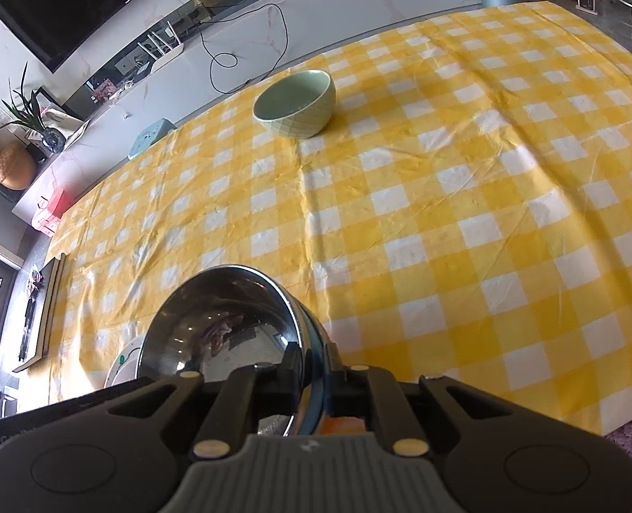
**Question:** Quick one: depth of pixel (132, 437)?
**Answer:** 5.3 cm.

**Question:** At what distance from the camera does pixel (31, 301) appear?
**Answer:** 48.1 cm.

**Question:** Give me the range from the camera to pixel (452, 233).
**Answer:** 25.6 cm.

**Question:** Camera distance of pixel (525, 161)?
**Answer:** 25.8 cm.

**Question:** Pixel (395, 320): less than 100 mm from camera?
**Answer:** No.

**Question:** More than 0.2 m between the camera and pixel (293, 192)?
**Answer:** Yes.

